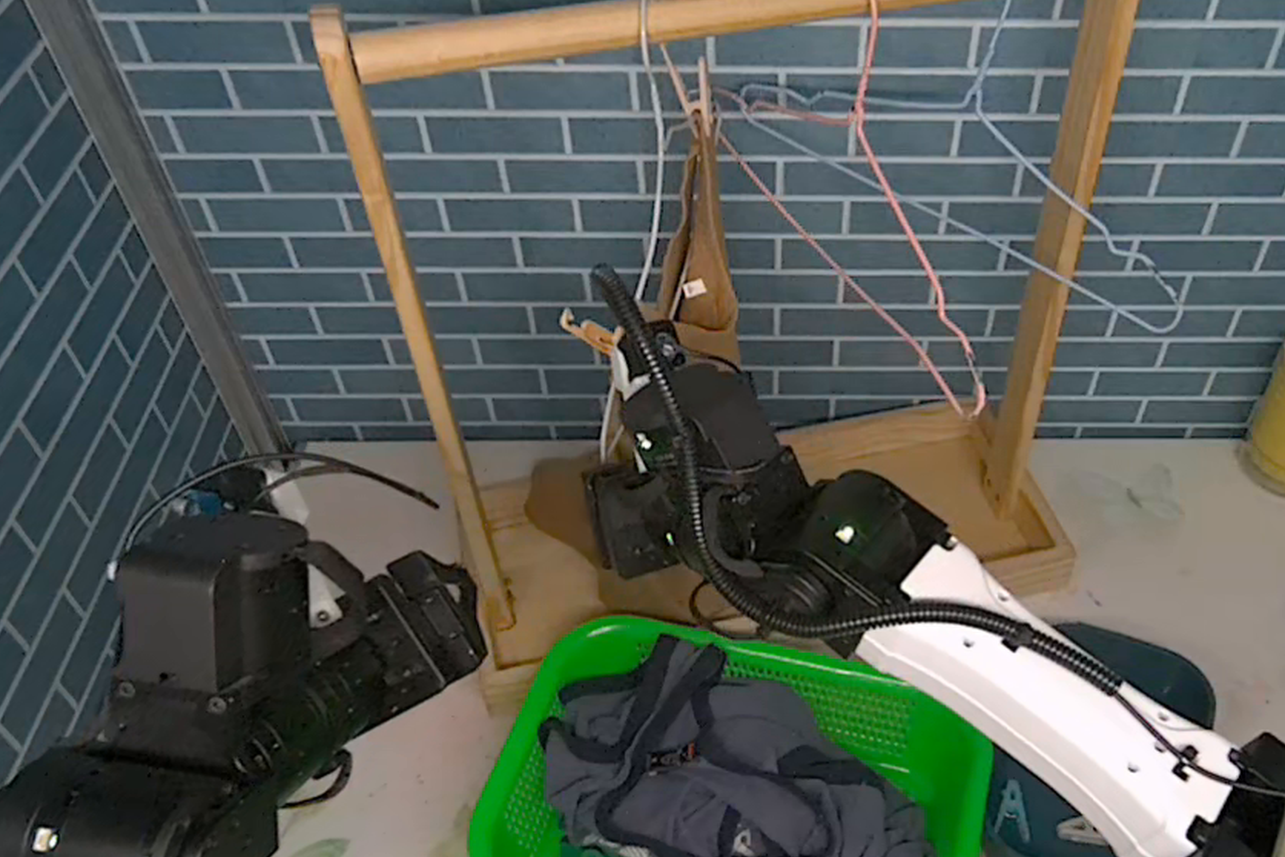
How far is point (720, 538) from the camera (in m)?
0.587
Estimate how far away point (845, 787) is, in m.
0.884
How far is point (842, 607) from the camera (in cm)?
53.4
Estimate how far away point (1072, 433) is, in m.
1.268
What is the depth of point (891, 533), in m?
0.564
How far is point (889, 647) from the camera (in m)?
0.547
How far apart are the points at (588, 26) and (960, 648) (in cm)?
44.4
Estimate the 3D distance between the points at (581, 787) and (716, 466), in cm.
41.7
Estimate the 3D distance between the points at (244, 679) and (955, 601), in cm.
31.5
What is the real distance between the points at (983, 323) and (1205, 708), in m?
0.439
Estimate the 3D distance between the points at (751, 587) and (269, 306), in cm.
80.3
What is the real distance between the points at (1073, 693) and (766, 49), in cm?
64.4
